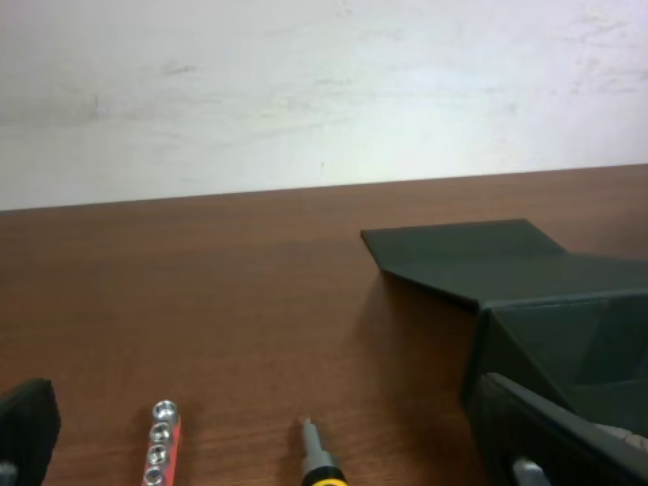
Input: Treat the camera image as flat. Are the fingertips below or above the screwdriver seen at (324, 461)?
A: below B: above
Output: B
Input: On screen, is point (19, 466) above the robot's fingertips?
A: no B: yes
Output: A
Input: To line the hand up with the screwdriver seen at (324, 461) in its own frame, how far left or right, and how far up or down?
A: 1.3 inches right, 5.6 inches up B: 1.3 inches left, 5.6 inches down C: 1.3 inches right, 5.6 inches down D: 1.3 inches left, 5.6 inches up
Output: C
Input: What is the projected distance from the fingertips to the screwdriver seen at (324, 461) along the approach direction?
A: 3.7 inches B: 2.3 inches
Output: A
